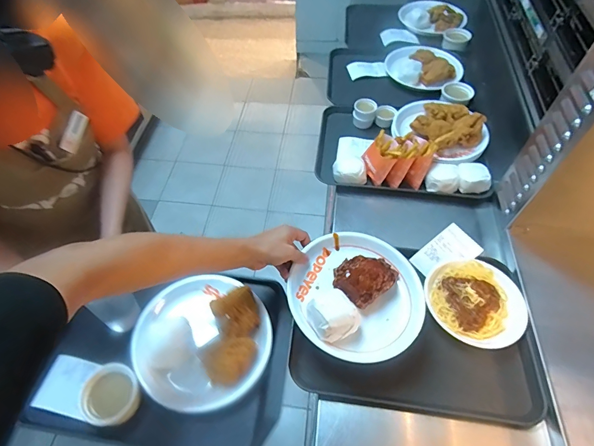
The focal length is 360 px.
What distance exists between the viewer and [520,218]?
2.851 feet

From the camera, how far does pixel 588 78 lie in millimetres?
570

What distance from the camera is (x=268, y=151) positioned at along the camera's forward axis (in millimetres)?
2040

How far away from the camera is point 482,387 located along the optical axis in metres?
0.629

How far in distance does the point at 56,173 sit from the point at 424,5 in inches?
48.92

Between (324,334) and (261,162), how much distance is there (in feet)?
5.092

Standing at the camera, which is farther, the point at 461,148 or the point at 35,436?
the point at 35,436

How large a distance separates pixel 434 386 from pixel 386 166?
0.450 meters

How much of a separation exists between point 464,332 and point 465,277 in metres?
0.102

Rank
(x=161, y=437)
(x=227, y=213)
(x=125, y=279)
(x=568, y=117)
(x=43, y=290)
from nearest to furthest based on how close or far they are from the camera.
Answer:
(x=43, y=290) → (x=125, y=279) → (x=161, y=437) → (x=568, y=117) → (x=227, y=213)

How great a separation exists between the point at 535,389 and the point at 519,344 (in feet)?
0.238

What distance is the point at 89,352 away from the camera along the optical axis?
627 mm

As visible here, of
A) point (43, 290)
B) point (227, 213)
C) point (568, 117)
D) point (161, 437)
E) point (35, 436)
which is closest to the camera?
point (43, 290)

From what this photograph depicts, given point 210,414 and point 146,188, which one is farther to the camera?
point 146,188

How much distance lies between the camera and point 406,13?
4.094ft

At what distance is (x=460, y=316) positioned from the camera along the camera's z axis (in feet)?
2.169

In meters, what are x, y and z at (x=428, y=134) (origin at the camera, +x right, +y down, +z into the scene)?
(0.306, -0.206, 0.876)

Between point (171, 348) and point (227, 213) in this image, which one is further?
point (227, 213)

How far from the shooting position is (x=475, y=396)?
62.1 centimetres

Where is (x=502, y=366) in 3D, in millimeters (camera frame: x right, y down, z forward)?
(346, 242, 639)

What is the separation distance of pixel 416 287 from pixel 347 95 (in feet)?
2.164

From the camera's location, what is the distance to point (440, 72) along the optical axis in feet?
3.501

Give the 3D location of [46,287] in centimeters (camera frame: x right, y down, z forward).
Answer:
(-22.0, 5.7, 30.7)
